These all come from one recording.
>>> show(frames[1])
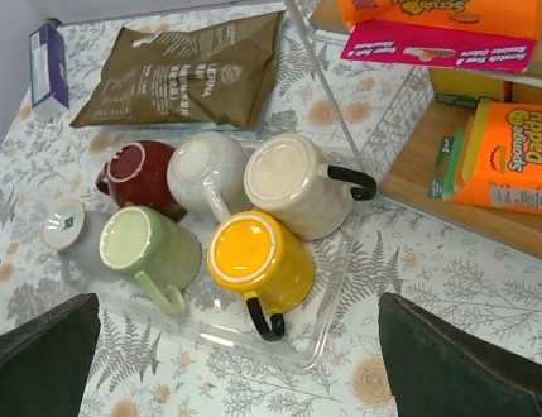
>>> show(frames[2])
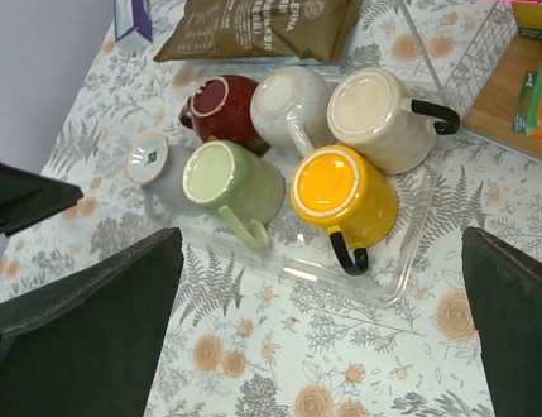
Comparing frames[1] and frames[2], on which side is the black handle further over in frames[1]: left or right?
left
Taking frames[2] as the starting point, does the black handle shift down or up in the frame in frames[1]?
down
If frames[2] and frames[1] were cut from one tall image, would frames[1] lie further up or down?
up
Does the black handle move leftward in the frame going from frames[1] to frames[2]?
no
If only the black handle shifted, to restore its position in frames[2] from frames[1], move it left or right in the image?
right
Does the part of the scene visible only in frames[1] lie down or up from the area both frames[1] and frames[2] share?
up
